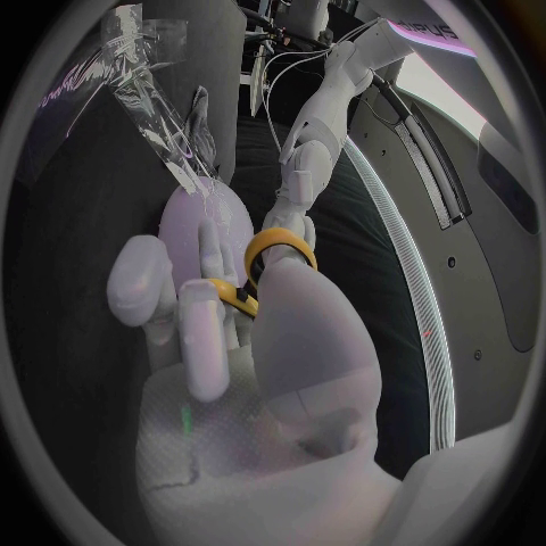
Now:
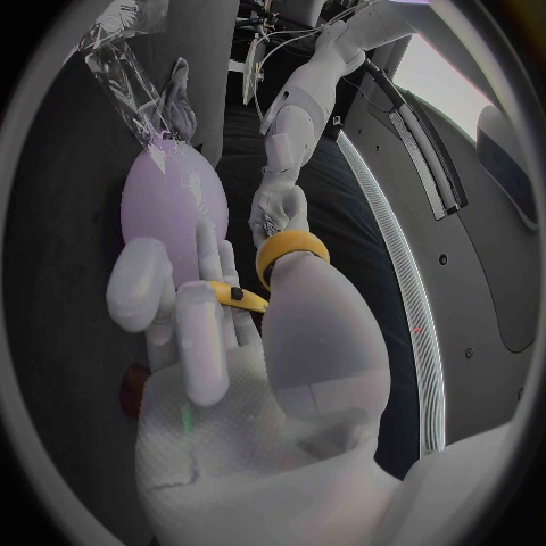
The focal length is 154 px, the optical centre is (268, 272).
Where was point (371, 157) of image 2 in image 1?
[378, 162]
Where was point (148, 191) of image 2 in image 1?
[191, 228]
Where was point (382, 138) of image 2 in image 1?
[388, 142]
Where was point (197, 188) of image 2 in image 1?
[233, 223]
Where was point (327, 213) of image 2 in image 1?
[336, 221]
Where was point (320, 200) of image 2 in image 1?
[329, 209]
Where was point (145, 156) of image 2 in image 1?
[181, 192]
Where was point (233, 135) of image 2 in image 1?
[243, 147]
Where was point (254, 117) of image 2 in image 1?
[262, 128]
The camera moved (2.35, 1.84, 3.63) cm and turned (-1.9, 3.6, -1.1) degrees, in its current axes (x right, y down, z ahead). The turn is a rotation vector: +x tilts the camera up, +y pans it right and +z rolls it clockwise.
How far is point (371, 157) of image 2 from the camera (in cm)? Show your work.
In image 1: (378, 162)
Lens distortion: too large to triangulate
Depth by eye ≈ 150.2 cm
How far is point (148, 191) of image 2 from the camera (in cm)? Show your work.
In image 1: (191, 228)
Lens distortion: too large to triangulate
Depth by eye ≈ 12.1 cm
